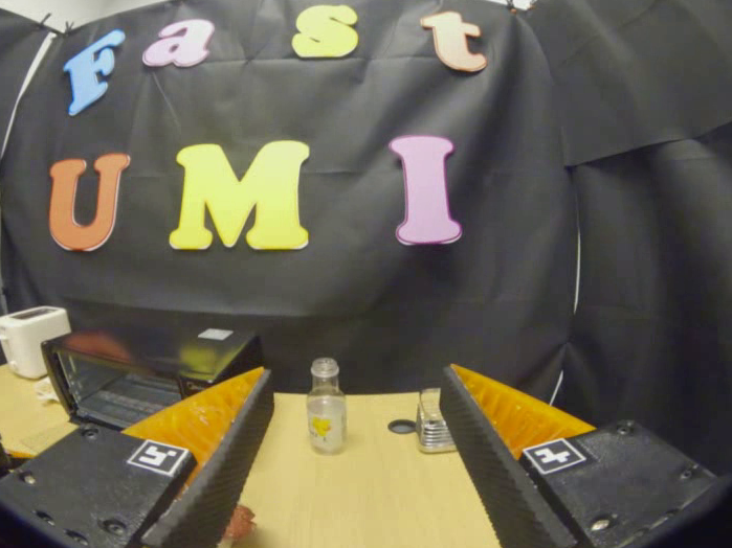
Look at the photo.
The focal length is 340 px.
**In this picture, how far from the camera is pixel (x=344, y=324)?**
784 millimeters.

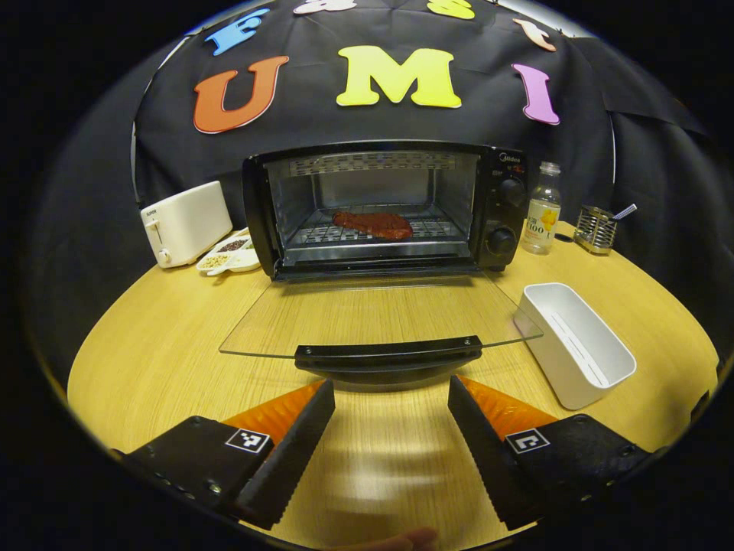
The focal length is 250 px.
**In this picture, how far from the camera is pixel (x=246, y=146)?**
523 millimeters.

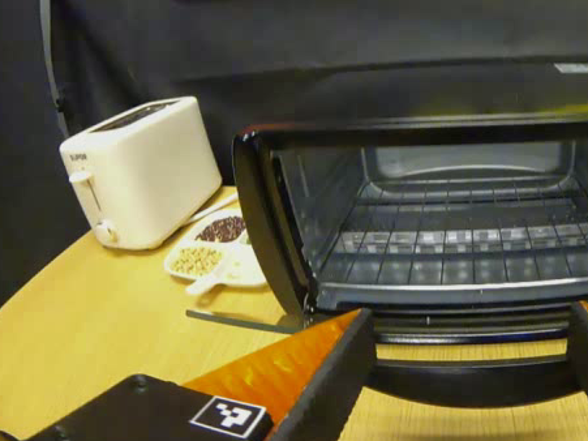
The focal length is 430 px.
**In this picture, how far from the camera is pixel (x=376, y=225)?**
391 millimeters.

